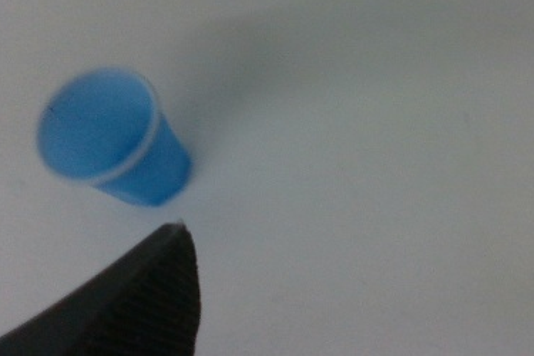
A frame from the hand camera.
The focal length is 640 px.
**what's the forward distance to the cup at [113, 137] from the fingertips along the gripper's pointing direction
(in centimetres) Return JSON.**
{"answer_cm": 28}

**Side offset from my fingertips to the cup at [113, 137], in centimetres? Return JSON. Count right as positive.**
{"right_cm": -16}

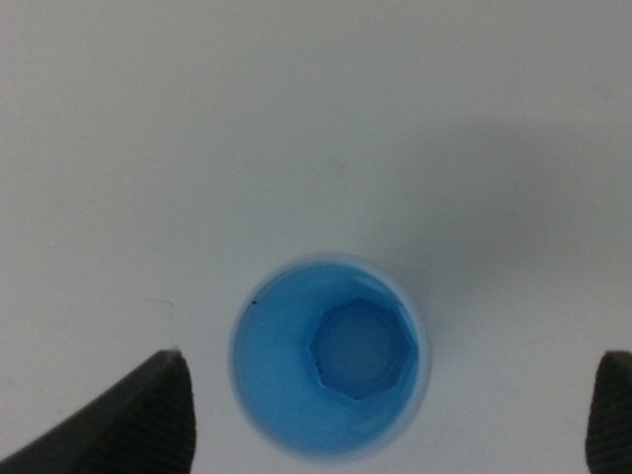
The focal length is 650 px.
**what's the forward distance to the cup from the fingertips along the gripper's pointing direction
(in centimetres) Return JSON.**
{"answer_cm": 16}

